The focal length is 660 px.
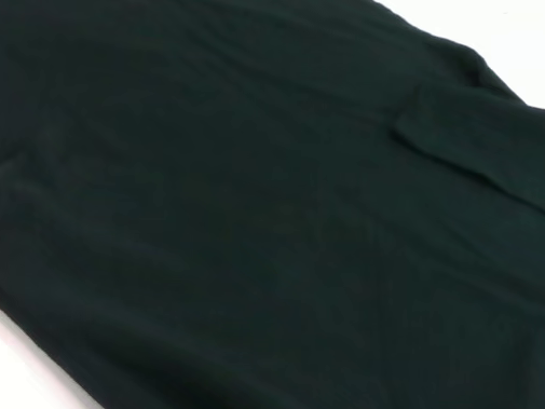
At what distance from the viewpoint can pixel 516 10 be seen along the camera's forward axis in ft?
2.663

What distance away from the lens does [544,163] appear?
1.549 ft

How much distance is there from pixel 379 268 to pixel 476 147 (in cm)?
17.5

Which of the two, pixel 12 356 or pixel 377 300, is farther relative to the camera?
pixel 377 300

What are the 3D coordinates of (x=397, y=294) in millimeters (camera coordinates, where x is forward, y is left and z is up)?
(324, -62, -45)

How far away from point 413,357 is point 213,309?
0.093 metres

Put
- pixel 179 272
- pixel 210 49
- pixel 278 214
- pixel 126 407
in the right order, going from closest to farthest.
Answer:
pixel 126 407 → pixel 179 272 → pixel 278 214 → pixel 210 49

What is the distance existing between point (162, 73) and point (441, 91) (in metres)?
0.222

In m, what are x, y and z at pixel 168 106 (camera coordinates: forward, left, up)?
(0.407, 0.063, 0.060)

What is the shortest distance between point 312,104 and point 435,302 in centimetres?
18.2

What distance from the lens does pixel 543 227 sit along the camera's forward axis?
413 millimetres

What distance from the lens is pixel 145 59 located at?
1.454 feet

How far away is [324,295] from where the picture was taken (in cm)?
31.0

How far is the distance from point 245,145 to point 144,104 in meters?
0.067

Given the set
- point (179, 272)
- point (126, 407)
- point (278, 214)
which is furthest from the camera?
point (278, 214)

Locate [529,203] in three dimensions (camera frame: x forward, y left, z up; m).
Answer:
(0.430, -0.169, 0.001)

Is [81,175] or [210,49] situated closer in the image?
[81,175]

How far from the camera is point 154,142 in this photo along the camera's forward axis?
1.229 feet

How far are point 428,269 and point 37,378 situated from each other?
20.1 cm

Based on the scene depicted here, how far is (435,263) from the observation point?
353 millimetres

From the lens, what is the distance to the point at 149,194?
0.337 m

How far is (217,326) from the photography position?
27.7 cm

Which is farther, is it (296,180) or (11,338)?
(296,180)
